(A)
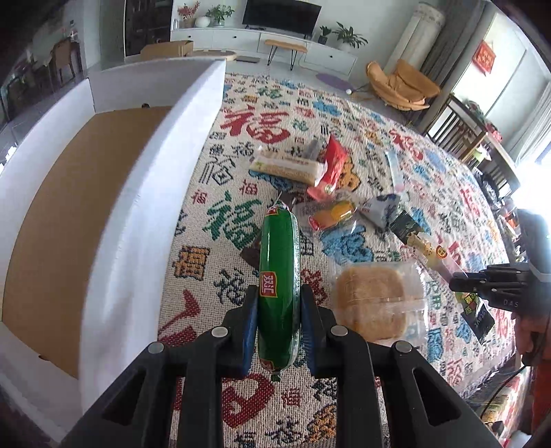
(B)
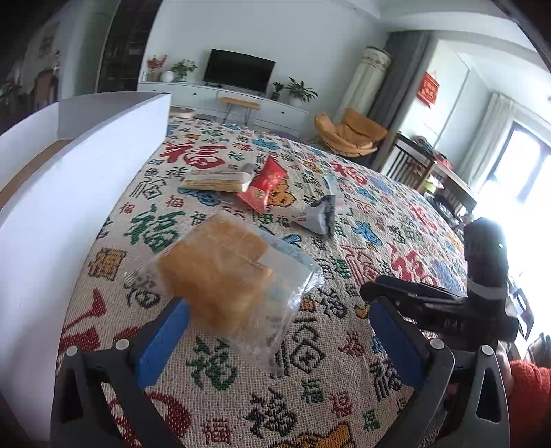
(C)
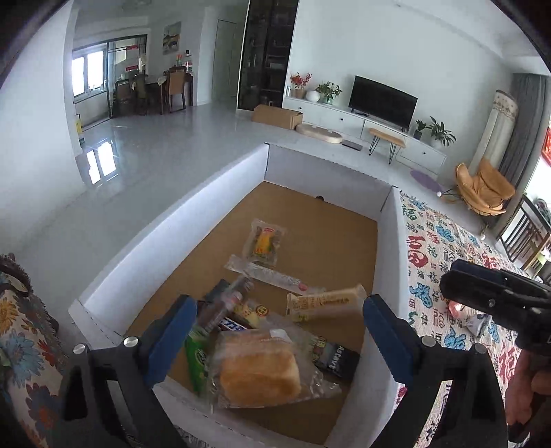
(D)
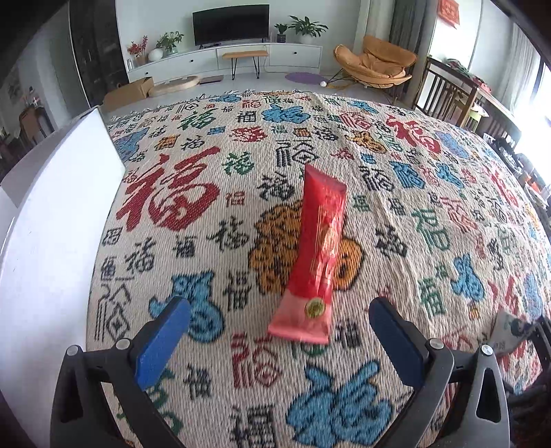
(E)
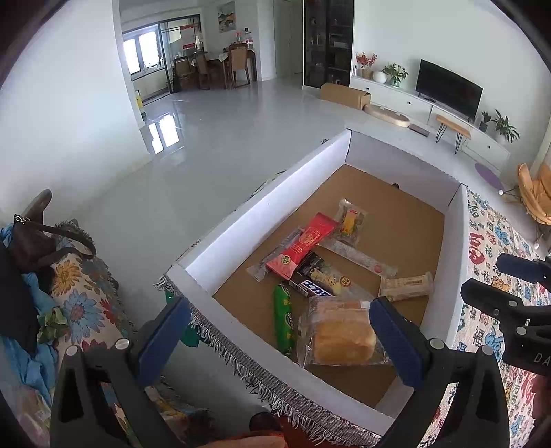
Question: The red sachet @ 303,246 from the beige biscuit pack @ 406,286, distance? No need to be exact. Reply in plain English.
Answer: The vector from the red sachet @ 303,246 to the beige biscuit pack @ 406,286 has a length of 18 centimetres.

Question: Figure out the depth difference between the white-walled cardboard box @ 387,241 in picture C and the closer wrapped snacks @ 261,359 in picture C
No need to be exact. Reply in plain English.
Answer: The extra depth of the white-walled cardboard box @ 387,241 in picture C over the wrapped snacks @ 261,359 in picture C is 16 centimetres.

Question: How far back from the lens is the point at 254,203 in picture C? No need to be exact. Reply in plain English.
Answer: The point at 254,203 in picture C appears at a camera distance of 44 centimetres.

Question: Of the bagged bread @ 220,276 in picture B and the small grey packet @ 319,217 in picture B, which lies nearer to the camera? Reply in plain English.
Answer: The nearer to the camera, of the bagged bread @ 220,276 in picture B and the small grey packet @ 319,217 in picture B, is the bagged bread.

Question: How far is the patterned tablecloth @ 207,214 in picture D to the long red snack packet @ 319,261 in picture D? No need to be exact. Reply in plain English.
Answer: distance from the patterned tablecloth @ 207,214 in picture D to the long red snack packet @ 319,261 in picture D is roughly 11 centimetres

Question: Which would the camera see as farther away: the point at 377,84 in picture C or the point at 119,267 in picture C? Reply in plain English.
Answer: Depth comparison of the point at 377,84 in picture C and the point at 119,267 in picture C: the farther is the point at 377,84 in picture C.

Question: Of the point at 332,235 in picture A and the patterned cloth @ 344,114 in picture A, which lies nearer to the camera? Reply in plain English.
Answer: Measured from the camera, the closer of the point at 332,235 in picture A and the patterned cloth @ 344,114 in picture A is the point at 332,235 in picture A.

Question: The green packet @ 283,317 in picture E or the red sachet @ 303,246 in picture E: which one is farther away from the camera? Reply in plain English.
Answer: Of the green packet @ 283,317 in picture E and the red sachet @ 303,246 in picture E, the more remote from the camera is the red sachet.

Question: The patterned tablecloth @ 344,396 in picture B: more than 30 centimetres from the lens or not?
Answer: No

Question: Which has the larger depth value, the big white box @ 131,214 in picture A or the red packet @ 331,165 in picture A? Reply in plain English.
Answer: Comparing how far the big white box @ 131,214 in picture A and the red packet @ 331,165 in picture A are from the camera, the farther is the red packet.

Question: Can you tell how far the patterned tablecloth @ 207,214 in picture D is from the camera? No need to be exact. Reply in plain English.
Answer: The range from the camera to the patterned tablecloth @ 207,214 in picture D is 18 centimetres.

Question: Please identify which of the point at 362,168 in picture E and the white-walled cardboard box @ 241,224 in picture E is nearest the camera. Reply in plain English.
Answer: Depth-wise, of the point at 362,168 in picture E and the white-walled cardboard box @ 241,224 in picture E, the nearer is the white-walled cardboard box @ 241,224 in picture E.

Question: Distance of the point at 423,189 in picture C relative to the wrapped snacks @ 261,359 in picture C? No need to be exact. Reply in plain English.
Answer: The estimated distance from the point at 423,189 in picture C to the wrapped snacks @ 261,359 in picture C is 243 centimetres.

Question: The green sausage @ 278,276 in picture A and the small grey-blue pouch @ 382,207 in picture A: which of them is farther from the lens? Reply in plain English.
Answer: Between the green sausage @ 278,276 in picture A and the small grey-blue pouch @ 382,207 in picture A, the one lying at greater depth is the small grey-blue pouch.

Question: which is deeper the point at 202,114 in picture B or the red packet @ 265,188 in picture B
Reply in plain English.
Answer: Comparing the red packet @ 265,188 in picture B and the point at 202,114 in picture B, the more distant object is the point at 202,114 in picture B.

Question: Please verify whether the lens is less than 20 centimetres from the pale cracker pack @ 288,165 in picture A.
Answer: No

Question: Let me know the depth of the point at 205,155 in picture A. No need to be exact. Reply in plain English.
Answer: The camera's distance to the point at 205,155 in picture A comes out to 27 centimetres.

